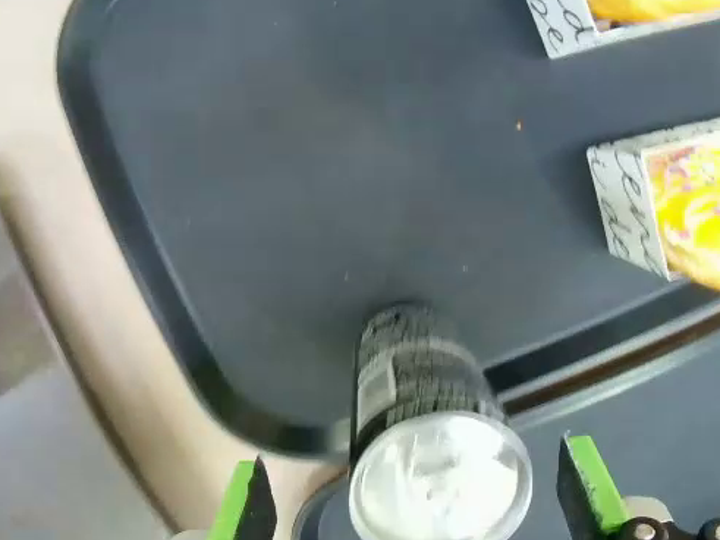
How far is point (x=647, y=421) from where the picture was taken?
approx. 25.9 centimetres

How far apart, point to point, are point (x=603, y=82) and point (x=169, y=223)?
approx. 21.0 centimetres

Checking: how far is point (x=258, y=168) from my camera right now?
approx. 22.8 centimetres

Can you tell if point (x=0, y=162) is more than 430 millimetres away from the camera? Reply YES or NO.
NO

